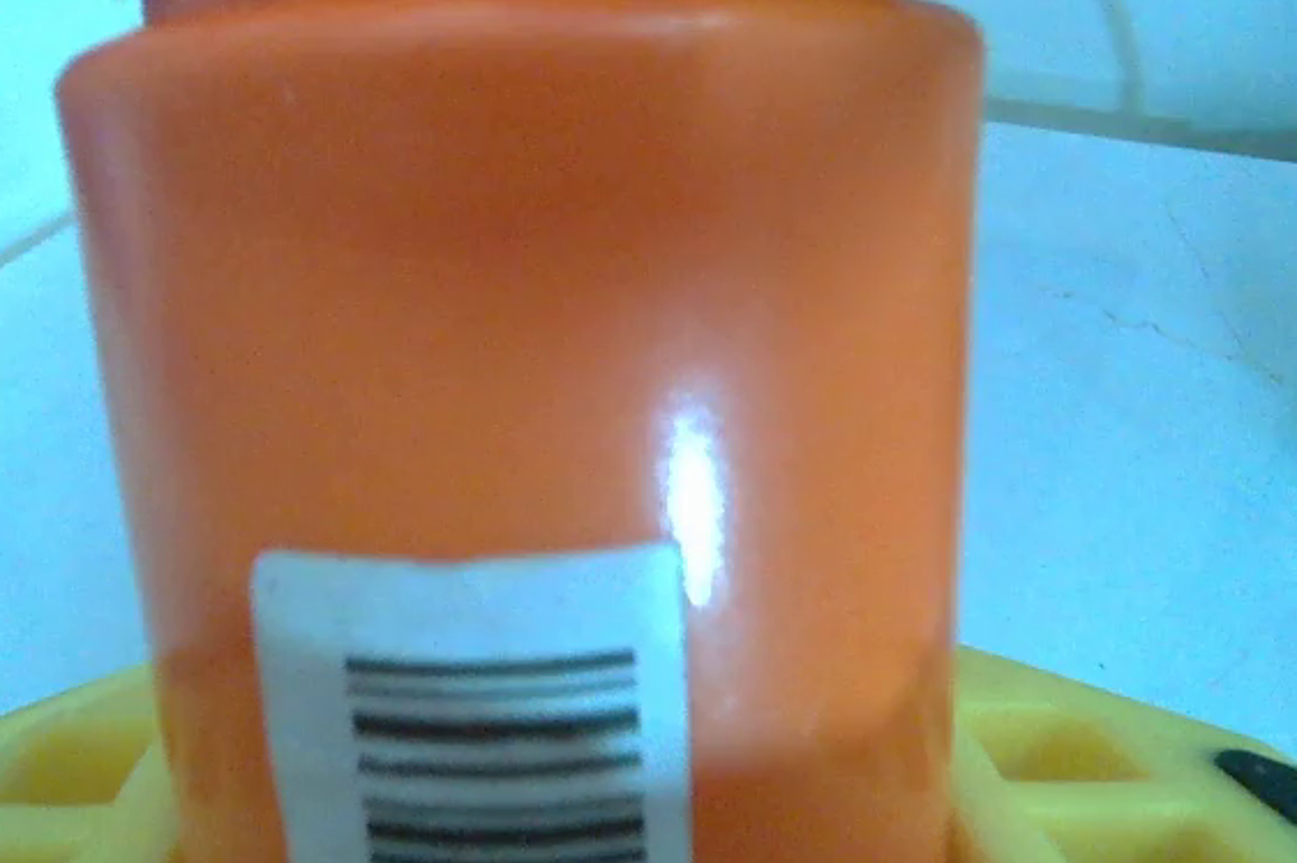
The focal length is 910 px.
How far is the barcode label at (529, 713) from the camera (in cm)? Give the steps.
Physical size ≈ 2.4 cm
Edge pixels: (266, 719), (686, 710)
Size in pixels = √((686 - 266)² + (719 - 710)²) = 420 px
Depth = focal length · physical size / size in pixels = 910 · 2.4 / 420 = 5.2 cm
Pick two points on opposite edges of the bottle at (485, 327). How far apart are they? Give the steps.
Physical size ≈ 5.2 cm
Edge pixels: (95, 327), (963, 327)
Size in pixels = 963 - 95 = 868 px
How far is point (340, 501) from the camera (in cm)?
4.8
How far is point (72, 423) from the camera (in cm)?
45.2
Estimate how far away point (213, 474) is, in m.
0.050
